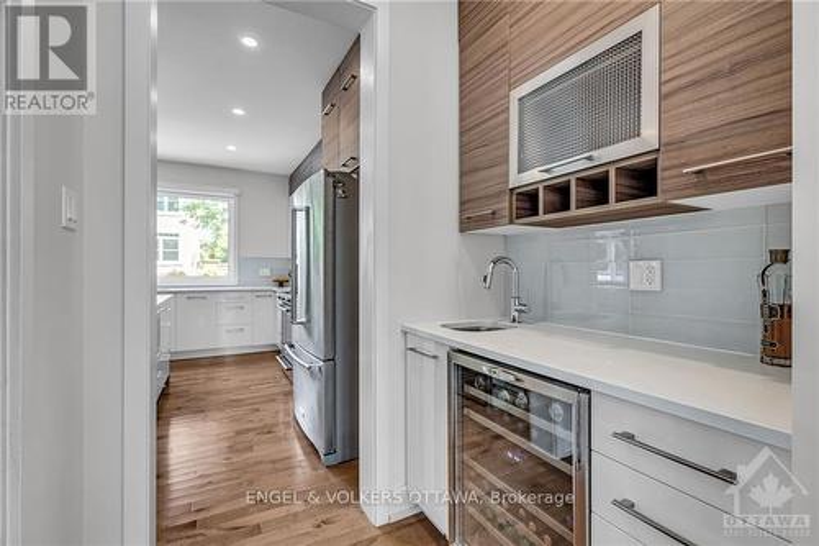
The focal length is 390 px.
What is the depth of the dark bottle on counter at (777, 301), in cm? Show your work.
Opposite edges: (775, 249), (775, 365)
Real size ≈ 31.4 cm
Size in the image = 365 − 249 = 116 px
Depth = focal length × real size ÷ size in the image = 390 × 31.4 ÷ 116 = 105.6 cm
